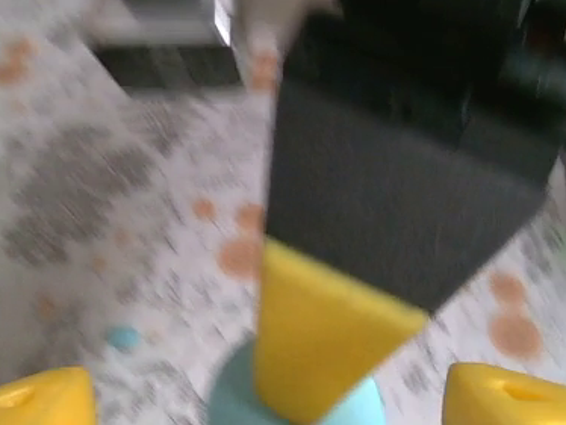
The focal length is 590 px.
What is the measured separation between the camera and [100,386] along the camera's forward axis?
1.198 feet

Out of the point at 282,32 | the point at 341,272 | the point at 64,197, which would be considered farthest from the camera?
the point at 64,197

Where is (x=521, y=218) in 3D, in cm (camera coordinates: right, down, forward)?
(4.5, 0.1, 11.4)

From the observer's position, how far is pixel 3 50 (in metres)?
0.569

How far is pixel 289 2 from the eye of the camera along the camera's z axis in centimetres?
15.8

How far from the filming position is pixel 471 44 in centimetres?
11.9

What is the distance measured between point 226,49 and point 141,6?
2.5 cm

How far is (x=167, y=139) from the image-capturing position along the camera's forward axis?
0.515 meters

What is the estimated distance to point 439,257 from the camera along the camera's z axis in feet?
0.371

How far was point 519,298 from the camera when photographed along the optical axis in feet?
1.487

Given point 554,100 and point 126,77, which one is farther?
point 126,77

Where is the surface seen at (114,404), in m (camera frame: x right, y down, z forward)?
(-0.103, 0.116, 0.360)

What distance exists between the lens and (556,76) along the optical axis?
11.5 centimetres

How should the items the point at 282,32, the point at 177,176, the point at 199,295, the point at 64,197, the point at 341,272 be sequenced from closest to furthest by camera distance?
the point at 341,272 → the point at 282,32 → the point at 199,295 → the point at 64,197 → the point at 177,176

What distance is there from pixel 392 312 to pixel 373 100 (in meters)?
0.043

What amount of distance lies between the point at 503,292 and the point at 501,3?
382 millimetres

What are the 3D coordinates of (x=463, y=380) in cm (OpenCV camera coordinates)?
(2.5, 2.3, 8.5)

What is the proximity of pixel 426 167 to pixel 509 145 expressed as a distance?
0.060 ft

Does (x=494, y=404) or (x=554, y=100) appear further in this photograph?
(x=554, y=100)

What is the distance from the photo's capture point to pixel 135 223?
17.75 inches

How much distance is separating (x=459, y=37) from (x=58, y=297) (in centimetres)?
35.3

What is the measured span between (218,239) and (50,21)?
0.342 meters

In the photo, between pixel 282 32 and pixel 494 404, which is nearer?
pixel 494 404
